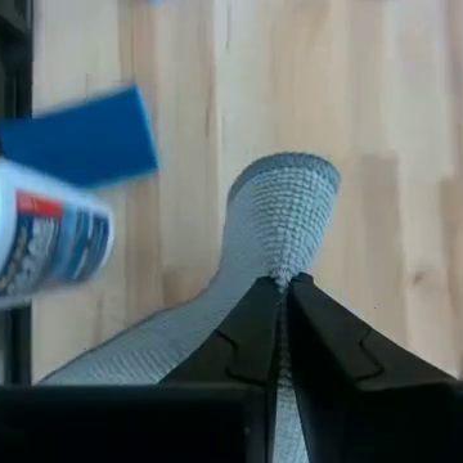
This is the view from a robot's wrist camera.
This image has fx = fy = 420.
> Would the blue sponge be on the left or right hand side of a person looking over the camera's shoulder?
Left
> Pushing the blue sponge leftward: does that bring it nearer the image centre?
No
